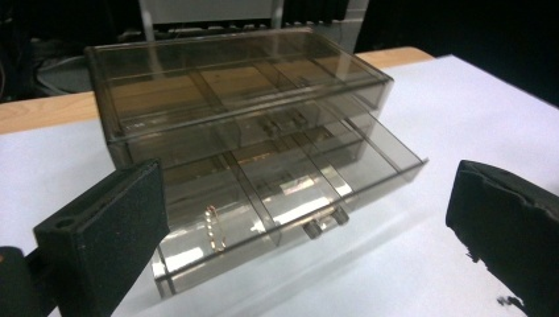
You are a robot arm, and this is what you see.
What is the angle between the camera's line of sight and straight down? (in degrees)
47
